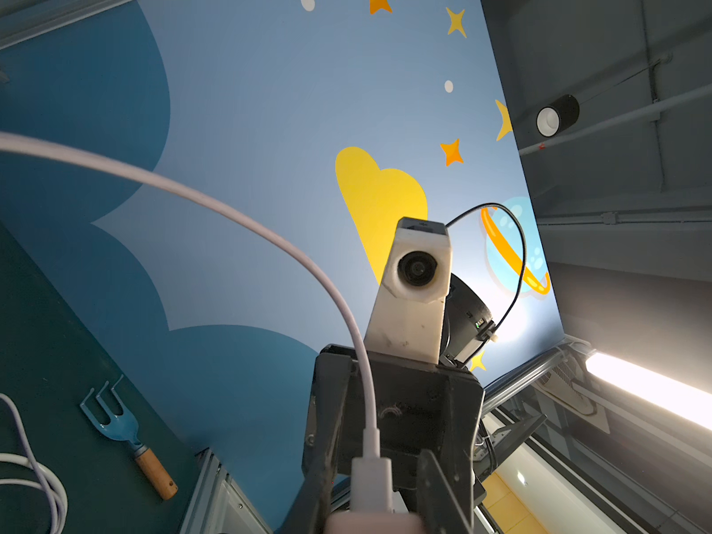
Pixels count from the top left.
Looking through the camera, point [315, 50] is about 0.563m away.
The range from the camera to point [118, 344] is 0.549m.
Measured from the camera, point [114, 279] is 0.545m away.
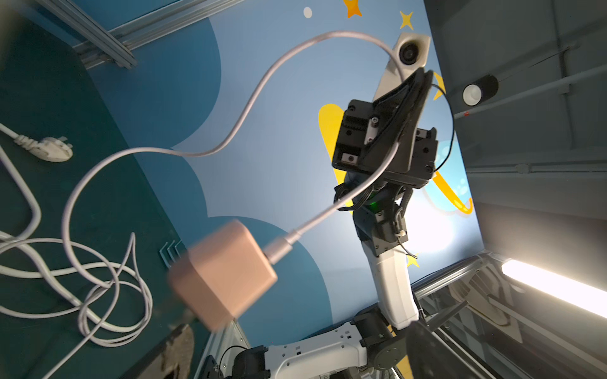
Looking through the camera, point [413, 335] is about 0.086m away.
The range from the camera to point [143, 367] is 0.068m.
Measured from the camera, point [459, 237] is 0.733m away.
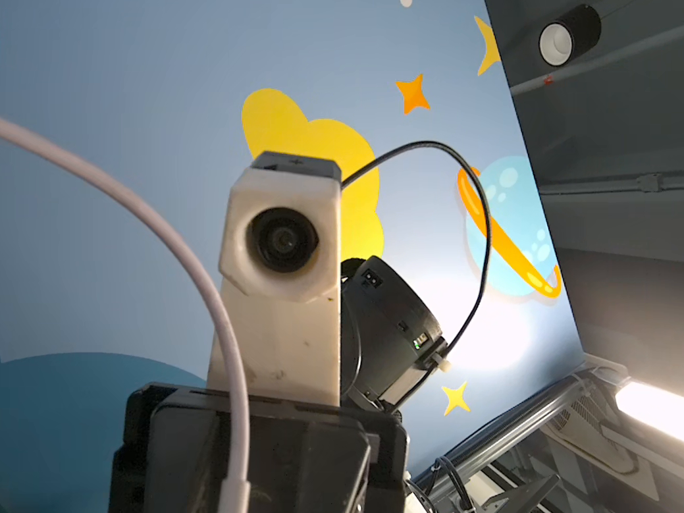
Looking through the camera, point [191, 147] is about 0.573m away.
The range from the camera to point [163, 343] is 0.594m.
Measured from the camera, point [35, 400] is 0.546m away.
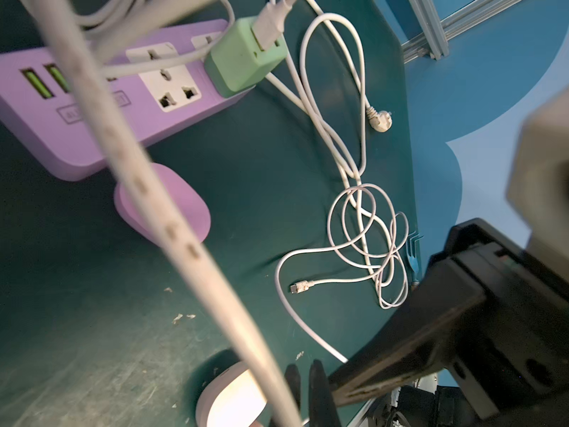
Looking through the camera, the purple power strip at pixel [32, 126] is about 0.118m away.
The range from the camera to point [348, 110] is 0.386m.
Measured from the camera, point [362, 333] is 0.353m away.
